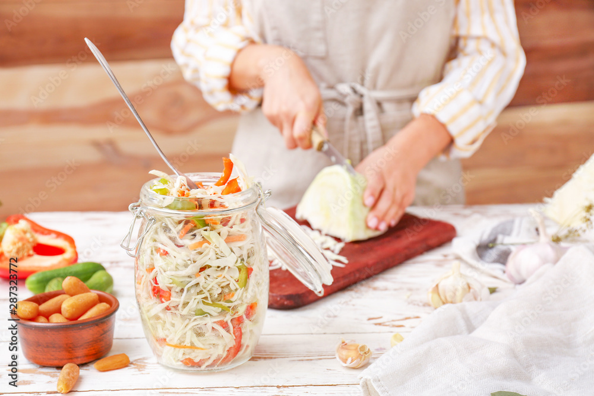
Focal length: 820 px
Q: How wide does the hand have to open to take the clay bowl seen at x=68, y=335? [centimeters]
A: It's about 9.9 centimeters across.
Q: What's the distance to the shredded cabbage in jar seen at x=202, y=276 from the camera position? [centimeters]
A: It's roughly 80.4 centimeters from the lens.
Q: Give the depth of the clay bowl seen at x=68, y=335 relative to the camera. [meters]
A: Somewhere near 0.835 meters.
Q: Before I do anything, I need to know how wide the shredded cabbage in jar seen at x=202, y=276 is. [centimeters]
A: Maybe 13.1 centimeters.
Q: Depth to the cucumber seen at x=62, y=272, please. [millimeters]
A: The depth is 997 millimeters.
